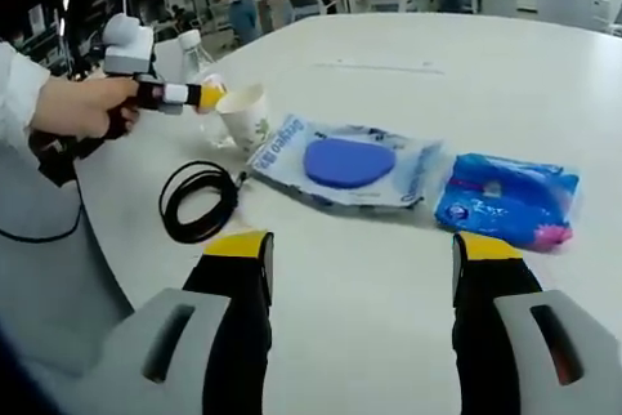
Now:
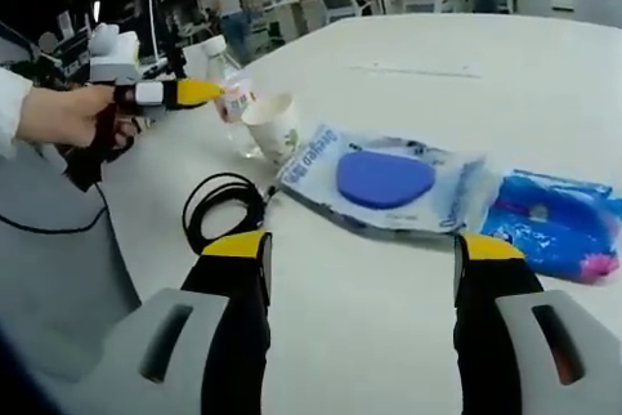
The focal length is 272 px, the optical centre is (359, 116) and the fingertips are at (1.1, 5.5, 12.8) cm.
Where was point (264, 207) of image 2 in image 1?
[236, 192]
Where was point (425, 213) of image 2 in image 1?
[387, 190]
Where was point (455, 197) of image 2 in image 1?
[414, 176]
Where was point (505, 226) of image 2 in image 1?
[461, 201]
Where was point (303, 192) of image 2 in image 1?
[273, 176]
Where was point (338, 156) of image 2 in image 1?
[304, 143]
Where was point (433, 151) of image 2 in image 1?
[393, 137]
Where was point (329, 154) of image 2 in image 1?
[296, 141]
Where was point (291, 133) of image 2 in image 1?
[262, 122]
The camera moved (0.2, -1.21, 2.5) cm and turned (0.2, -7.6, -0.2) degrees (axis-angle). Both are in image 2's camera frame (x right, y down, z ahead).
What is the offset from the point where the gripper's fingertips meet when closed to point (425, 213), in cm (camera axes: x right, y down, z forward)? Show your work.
Match in image 1: (387, 190)
Lens distortion: too large to triangulate
Depth ≈ 22.4 cm
Right of the camera ≈ 5.8 cm
Down from the camera ≈ 8.6 cm
Offset = (right, down, depth) − fingertips = (5.8, 8.6, 22.4) − (1.1, 5.5, 12.8) = (4.7, 3.1, 9.6) cm
Is that point where the fingertips would close? no
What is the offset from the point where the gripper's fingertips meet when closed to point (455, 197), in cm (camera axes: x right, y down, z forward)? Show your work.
Match in image 1: (414, 176)
Lens distortion: too large to triangulate
Depth ≈ 22.4 cm
Right of the camera ≈ 8.5 cm
Down from the camera ≈ 7.3 cm
Offset = (right, down, depth) − fingertips = (8.5, 7.3, 22.4) − (1.1, 5.5, 12.8) = (7.4, 1.8, 9.6) cm
Is that point where the fingertips would close? no
